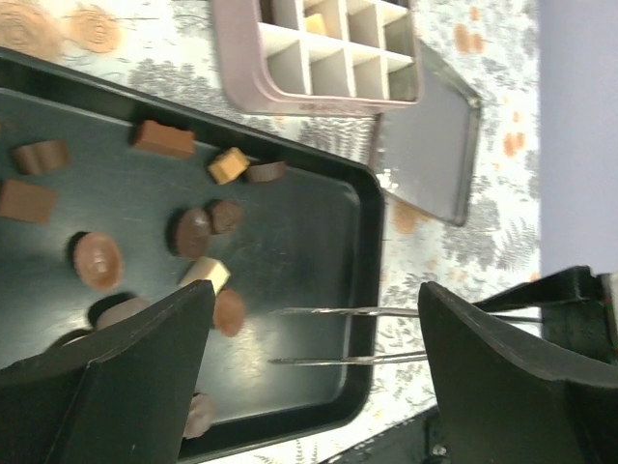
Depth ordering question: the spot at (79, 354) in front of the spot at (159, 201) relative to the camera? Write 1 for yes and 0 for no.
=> 1
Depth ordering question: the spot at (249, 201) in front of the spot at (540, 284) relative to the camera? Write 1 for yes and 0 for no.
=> 0
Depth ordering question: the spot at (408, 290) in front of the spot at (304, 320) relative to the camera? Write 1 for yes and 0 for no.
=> 0
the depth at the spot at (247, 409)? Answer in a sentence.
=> It's about 336 mm away.
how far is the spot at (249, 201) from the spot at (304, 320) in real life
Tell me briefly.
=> Looks like 118 mm.
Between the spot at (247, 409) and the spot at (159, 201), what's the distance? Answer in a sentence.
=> The distance is about 179 mm.
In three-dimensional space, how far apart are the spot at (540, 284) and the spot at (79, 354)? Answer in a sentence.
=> I get 285 mm.
